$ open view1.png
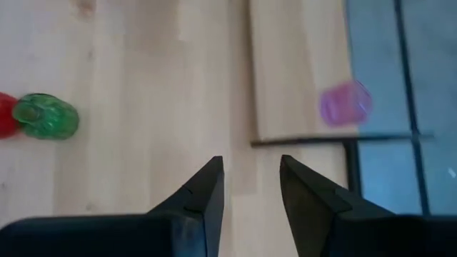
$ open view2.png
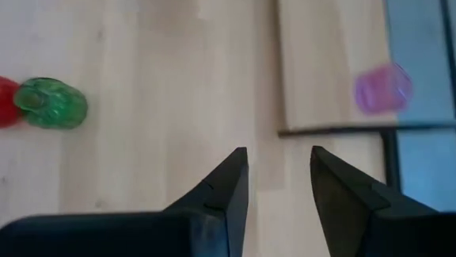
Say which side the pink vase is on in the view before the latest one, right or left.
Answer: right
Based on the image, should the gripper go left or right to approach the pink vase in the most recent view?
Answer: right
